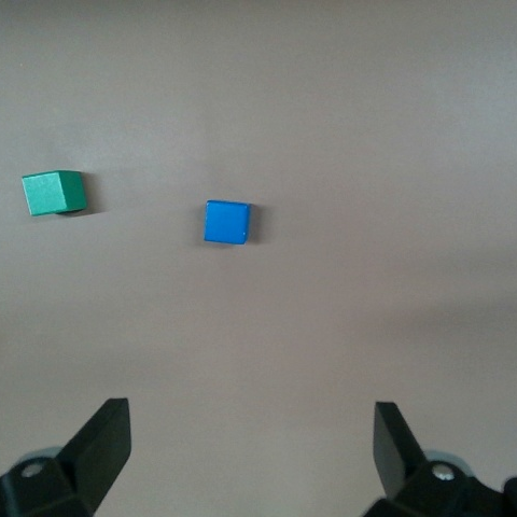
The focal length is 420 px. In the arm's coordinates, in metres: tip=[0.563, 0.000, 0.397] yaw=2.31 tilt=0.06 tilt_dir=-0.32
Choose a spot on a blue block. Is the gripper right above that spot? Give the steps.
Blue block: at (227, 218)
Where the gripper would land: (287, 262)
Error right in the picture ~ -0.071 m
Error up in the picture ~ 0.061 m
Picture right, in the arm's axes = (cos(yaw), sin(yaw)) = (cos(2.31), sin(2.31)) = (-0.674, 0.739)
Picture up, in the arm's axes = (-sin(yaw), cos(yaw)) = (-0.739, -0.674)
Move = error right * picture right + error up * picture up = -0.071 * (-0.674, 0.739) + 0.061 * (-0.739, -0.674) = (0.003, -0.094) m
New position = tip + move = (0.563, 0.000) + (0.003, -0.094) = (0.566, -0.094) m
Distance to move = sqrt(0.003**2 + (-0.094)**2) = 0.094 m
Lined up (within 0.02 m)? 0.094 >= 0.02, so no
